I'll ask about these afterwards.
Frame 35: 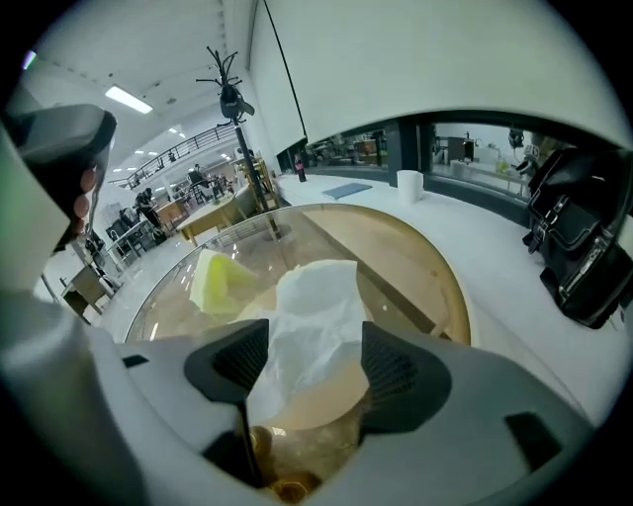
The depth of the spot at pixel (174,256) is six feet.
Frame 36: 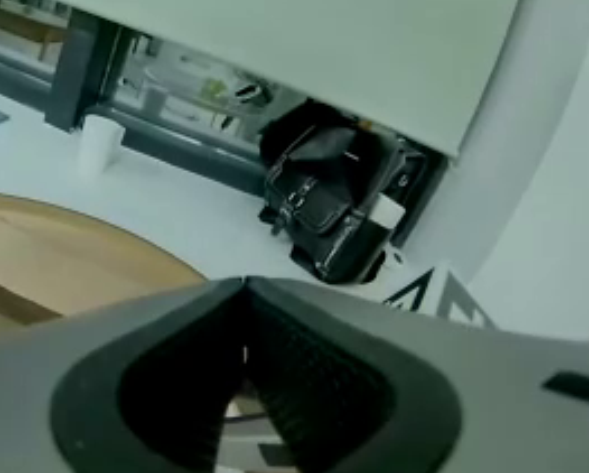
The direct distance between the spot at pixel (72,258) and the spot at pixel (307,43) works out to two feet.
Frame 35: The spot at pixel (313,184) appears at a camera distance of four feet.
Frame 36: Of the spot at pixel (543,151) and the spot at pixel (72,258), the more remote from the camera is the spot at pixel (543,151).
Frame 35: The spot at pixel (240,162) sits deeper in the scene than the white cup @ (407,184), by ten feet.
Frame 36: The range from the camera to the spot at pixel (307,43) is two feet.
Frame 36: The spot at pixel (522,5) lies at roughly two feet from the camera.
